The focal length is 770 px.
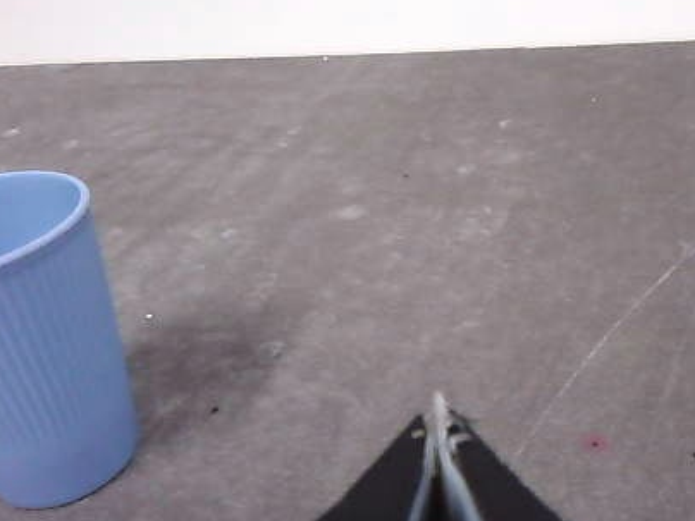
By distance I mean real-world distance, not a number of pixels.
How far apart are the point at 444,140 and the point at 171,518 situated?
349 millimetres

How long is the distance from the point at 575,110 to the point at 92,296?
40.3 cm

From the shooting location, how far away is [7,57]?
0.891 metres

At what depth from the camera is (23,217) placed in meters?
0.307

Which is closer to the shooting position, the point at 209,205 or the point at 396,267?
the point at 396,267

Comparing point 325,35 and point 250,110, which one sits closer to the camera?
point 250,110

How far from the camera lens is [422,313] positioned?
37.3 centimetres

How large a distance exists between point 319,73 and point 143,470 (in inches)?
19.39

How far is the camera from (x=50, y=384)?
0.900ft

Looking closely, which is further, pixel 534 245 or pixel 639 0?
pixel 639 0

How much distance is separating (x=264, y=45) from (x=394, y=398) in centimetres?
55.4

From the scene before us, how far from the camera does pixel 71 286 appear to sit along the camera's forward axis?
0.268 meters

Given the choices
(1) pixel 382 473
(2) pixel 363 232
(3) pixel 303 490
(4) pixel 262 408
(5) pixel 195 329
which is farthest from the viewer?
(2) pixel 363 232

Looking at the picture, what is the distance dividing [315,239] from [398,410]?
16.1 centimetres

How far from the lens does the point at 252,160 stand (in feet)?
1.881

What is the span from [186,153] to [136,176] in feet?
0.142

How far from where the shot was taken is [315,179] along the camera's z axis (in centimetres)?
52.8

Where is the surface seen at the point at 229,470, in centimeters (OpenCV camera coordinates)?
(-4.5, 8.1, 30.4)

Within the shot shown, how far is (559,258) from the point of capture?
1.300 feet

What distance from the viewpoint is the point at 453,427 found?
0.122m

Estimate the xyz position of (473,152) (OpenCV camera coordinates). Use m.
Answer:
(0.087, -0.075, 0.530)

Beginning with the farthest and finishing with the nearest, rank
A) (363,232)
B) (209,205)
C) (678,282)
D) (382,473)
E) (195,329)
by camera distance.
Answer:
(209,205)
(363,232)
(195,329)
(678,282)
(382,473)

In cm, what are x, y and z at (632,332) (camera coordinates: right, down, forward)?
(12.7, 3.2, 33.4)
